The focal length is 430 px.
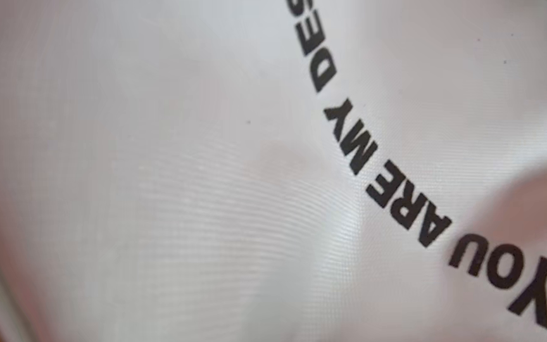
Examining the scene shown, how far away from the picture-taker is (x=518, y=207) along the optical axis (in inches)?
6.11

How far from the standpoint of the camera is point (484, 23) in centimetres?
17.5

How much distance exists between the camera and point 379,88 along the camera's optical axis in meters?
0.17

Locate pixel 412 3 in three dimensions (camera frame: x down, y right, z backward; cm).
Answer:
(-6.4, 5.8, -17.3)

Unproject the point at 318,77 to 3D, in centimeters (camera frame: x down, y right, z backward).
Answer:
(-3.3, 1.8, -16.3)

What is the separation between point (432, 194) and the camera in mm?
158

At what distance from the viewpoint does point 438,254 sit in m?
0.15

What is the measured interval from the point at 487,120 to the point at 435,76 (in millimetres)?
27

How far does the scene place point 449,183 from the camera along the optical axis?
16.0cm

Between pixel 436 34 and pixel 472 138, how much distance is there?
0.04 metres

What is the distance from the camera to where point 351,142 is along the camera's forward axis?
16.3 centimetres

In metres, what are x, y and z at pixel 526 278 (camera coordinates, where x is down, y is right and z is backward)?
(0.035, 0.090, -0.138)

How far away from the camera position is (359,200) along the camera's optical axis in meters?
0.16

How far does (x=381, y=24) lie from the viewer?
0.17 m
